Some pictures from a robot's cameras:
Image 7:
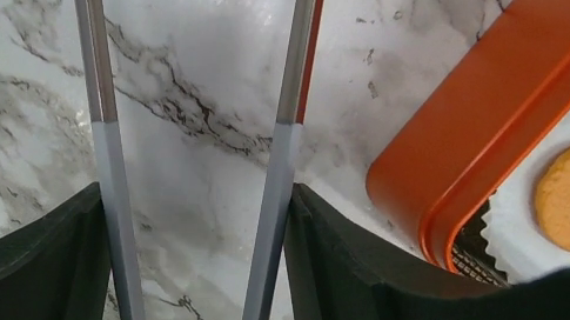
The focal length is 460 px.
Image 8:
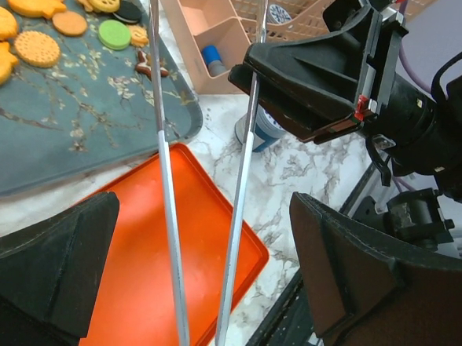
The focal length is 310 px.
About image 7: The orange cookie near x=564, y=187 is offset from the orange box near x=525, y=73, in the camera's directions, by 40 millimetres to the right, 38 millimetres down and 38 millimetres forward.
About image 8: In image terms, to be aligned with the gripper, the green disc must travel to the right.
